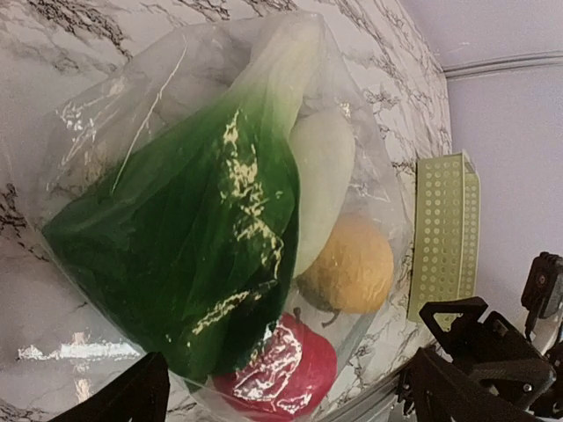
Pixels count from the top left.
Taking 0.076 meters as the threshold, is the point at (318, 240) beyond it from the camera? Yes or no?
yes

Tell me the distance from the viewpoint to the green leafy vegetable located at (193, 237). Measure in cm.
roughly 11.5 centimeters

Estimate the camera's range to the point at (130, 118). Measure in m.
roughly 0.146 meters

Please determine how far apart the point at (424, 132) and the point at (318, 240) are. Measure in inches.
roughly 17.0 inches

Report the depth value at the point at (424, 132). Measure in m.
roughly 0.502 meters

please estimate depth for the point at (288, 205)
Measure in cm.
roughly 13.5 centimeters

